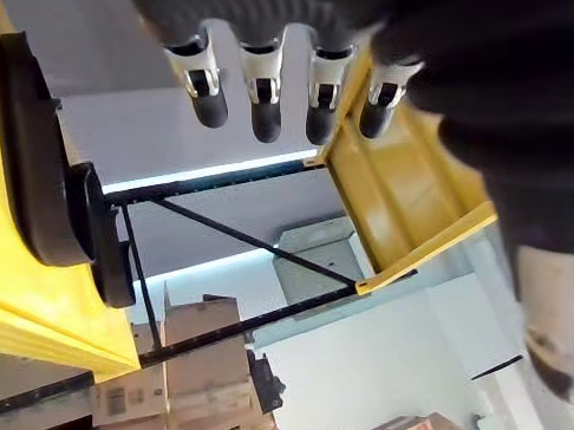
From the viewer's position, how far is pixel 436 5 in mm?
75

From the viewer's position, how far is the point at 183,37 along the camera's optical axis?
9.3 cm

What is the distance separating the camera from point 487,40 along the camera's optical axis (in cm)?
7.5

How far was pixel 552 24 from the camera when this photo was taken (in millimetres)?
81

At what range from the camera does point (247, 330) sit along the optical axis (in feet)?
2.533

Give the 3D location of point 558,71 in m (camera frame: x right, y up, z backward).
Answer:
(0.062, 0.033, -0.087)

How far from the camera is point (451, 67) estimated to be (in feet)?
0.280

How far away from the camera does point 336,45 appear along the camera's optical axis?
115 millimetres

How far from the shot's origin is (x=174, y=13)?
0.274ft

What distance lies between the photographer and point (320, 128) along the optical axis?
7.59 inches
